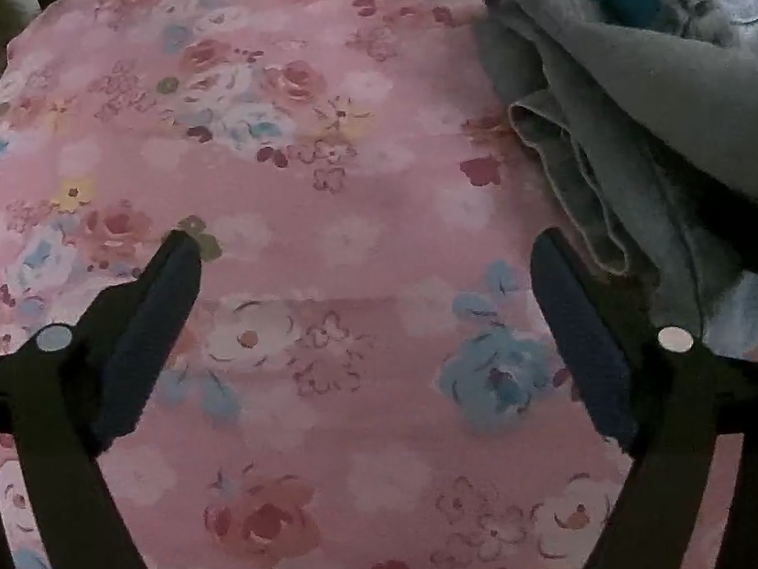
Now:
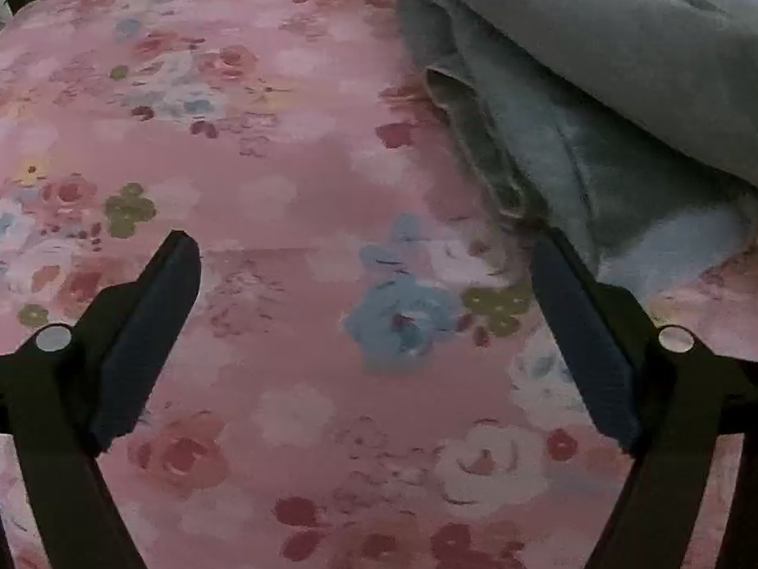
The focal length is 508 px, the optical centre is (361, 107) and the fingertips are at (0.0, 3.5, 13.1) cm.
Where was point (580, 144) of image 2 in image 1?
[678, 203]
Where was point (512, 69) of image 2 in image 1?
[604, 116]
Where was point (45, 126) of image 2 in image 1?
[86, 143]
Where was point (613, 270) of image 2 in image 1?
[713, 336]
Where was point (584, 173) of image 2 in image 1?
[688, 238]
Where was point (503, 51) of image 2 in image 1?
[595, 96]
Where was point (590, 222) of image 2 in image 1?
[695, 290]
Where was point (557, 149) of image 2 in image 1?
[656, 205]
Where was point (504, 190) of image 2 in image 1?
[601, 242]
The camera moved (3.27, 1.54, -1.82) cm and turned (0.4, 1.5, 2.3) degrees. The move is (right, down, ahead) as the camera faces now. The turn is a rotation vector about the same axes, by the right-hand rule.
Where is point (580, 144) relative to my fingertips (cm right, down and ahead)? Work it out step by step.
Same point in image 1: (678, 203)
Lens distortion: too large to triangulate
Depth ≈ 16.7 cm
Right of the camera ≈ 7.7 cm
Down from the camera ≈ 1.3 cm
From the fingertips = (right, down, depth) - fingertips = (7.7, 1.3, 16.7) - (0.0, 3.5, 13.1) = (7.7, -2.2, 3.6) cm
Between the fingers? no
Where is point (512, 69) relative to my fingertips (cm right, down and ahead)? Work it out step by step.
Same point in image 1: (604, 116)
Lens distortion: too large to triangulate
Depth ≈ 20.0 cm
Right of the camera ≈ 6.1 cm
Down from the camera ≈ -1.5 cm
From the fingertips = (right, down, depth) - fingertips = (6.1, -1.5, 20.0) - (0.0, 3.5, 13.1) = (6.1, -5.0, 6.9) cm
Between the fingers? no
